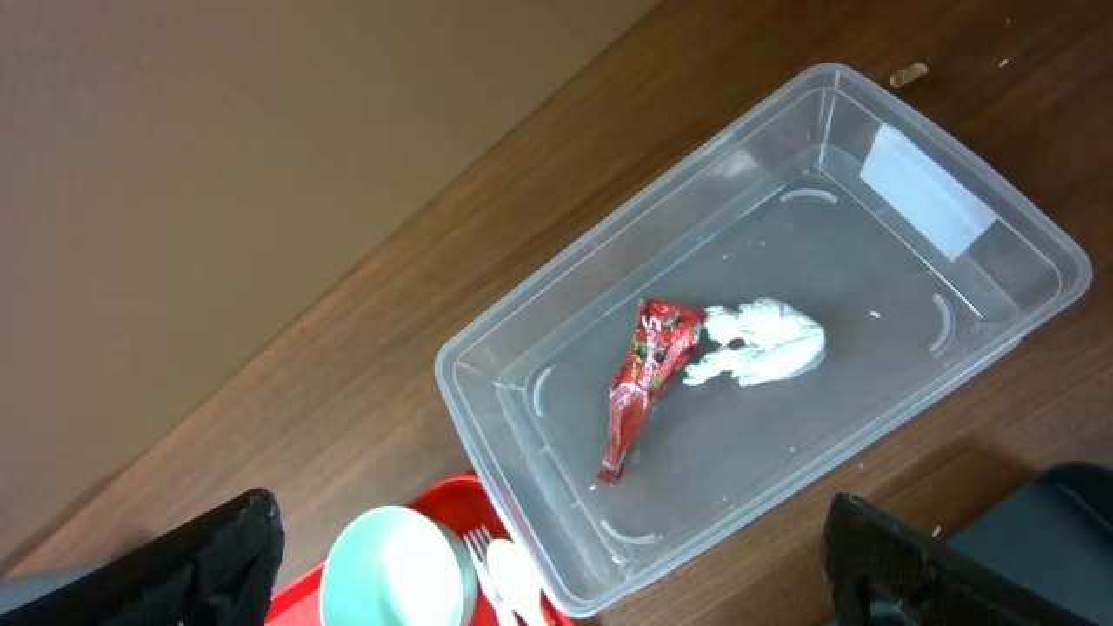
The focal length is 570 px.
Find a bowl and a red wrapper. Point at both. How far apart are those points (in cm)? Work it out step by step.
Bowl: at (400, 572), depth ≈ 43.4 cm
Red wrapper: at (670, 322), depth ≈ 40.2 cm
Difference in the image plane ≈ 27.9 cm
Depth difference = 43.4 - 40.2 = 3.2 cm
Distance = √(difference in the image plane² + depth difference²) = √(27.9² + 3.2²) = 28.1 cm
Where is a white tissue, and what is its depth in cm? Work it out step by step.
Pixel: (783, 336)
Opposite edges: (754, 301), (754, 383)
Size in the image = 383 - 301 = 82 px
Physical size ≈ 5.4 cm
Distance from the camera = focal length · physical size / size in the image = 570 · 5.4 / 82 = 37.5 cm
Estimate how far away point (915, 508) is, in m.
0.342
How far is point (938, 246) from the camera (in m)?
0.352
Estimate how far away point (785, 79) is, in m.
0.450
